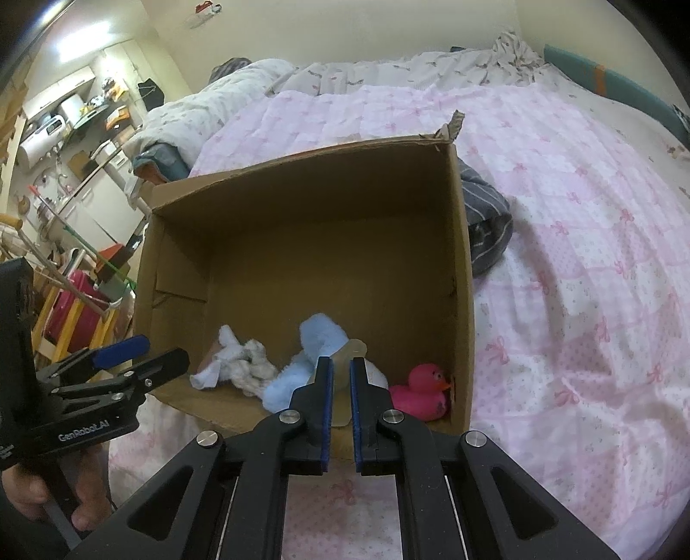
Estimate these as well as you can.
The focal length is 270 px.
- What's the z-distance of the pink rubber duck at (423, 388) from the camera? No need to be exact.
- 17 centimeters
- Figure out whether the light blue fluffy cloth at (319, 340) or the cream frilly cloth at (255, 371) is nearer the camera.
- the light blue fluffy cloth
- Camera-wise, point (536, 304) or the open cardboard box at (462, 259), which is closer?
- the open cardboard box at (462, 259)
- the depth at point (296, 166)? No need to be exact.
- 16 centimeters
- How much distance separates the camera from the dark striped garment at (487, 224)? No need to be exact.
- 22 centimeters
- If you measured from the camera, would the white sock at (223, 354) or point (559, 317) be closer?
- point (559, 317)
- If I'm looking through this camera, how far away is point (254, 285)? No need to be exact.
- 27 centimeters
